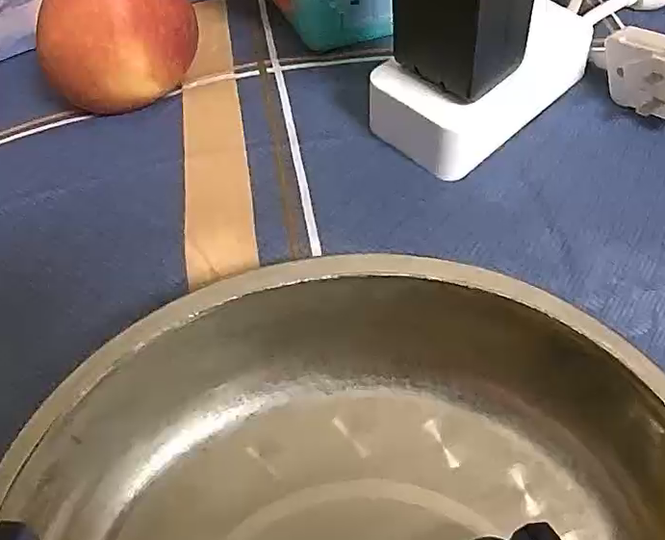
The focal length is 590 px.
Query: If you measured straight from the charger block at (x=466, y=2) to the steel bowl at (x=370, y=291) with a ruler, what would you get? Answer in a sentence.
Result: That's roughly 10.1 cm.
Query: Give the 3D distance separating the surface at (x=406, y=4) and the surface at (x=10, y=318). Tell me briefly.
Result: About 19.0 cm apart.
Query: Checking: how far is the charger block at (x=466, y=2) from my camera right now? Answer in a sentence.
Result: The charger block at (x=466, y=2) sits about 17.7 cm away.
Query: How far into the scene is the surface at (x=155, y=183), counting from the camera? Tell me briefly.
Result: 23.6 cm, roughly.
